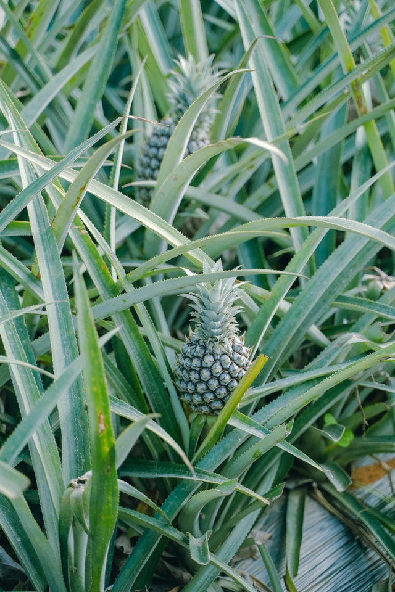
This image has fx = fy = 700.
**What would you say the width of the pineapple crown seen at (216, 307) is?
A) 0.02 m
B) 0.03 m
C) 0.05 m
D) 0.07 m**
D

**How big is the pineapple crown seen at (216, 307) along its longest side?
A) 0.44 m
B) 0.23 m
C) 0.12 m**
C

